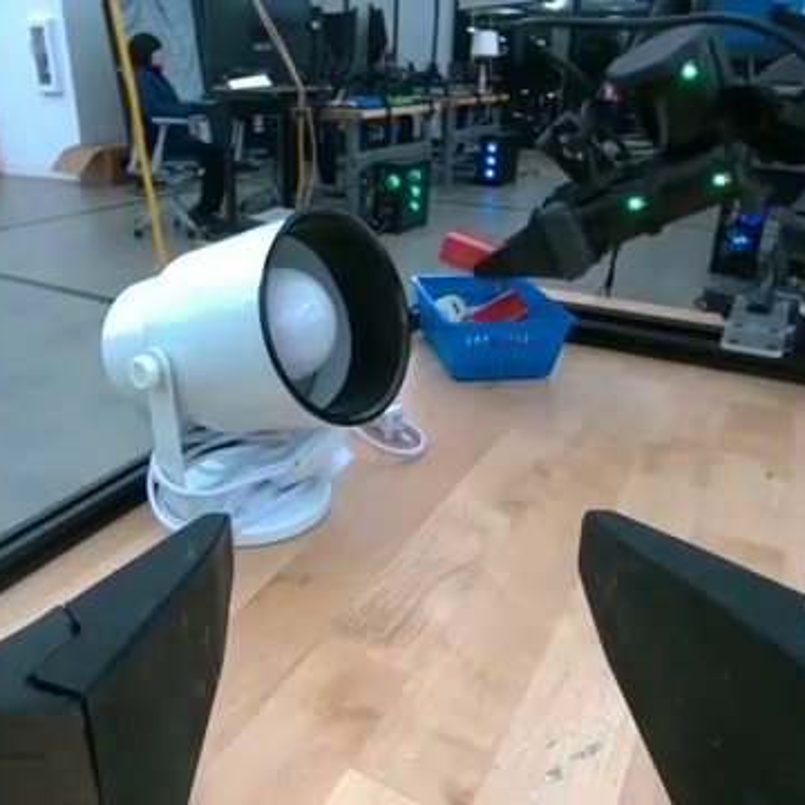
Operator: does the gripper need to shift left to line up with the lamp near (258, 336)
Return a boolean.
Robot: true
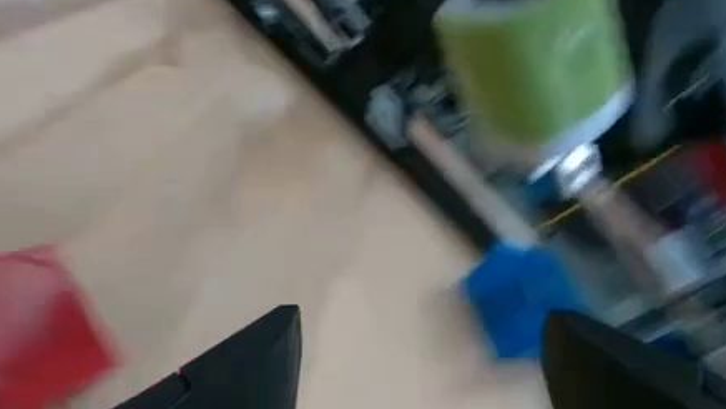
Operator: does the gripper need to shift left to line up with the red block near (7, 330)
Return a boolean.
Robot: true
